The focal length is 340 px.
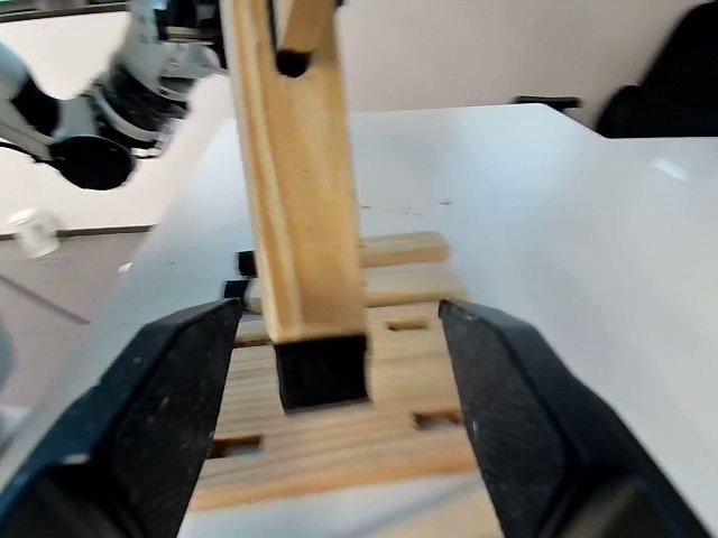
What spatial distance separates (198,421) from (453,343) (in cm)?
6.8

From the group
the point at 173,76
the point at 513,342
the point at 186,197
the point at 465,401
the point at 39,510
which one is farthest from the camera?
the point at 186,197

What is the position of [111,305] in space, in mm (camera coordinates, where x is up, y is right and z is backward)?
(-17, -243, -348)

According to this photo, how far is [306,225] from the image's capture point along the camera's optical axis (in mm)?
110

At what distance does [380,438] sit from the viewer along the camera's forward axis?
212mm

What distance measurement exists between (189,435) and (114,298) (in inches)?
13.87

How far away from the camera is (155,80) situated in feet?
0.985

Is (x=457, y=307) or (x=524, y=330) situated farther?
(x=457, y=307)

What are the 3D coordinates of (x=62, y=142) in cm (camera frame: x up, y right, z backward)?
(13.2, -26.0, -30.5)

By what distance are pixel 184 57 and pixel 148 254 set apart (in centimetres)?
22.6

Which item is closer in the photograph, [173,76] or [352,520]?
[352,520]

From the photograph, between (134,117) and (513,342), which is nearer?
(513,342)

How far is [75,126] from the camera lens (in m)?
0.310

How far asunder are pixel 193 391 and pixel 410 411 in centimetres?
18.0

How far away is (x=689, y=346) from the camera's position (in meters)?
0.289

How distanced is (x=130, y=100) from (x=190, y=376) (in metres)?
0.352

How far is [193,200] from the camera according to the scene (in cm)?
51.4

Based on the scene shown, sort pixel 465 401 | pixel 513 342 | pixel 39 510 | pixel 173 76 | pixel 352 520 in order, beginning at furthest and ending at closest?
pixel 173 76 > pixel 352 520 > pixel 465 401 > pixel 513 342 > pixel 39 510

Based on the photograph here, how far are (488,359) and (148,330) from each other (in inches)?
2.84

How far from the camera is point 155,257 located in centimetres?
40.6

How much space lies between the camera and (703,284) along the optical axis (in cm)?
34.7

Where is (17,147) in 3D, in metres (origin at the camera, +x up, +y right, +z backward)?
(0.127, -0.298, -0.299)

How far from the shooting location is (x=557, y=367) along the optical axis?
0.062 metres
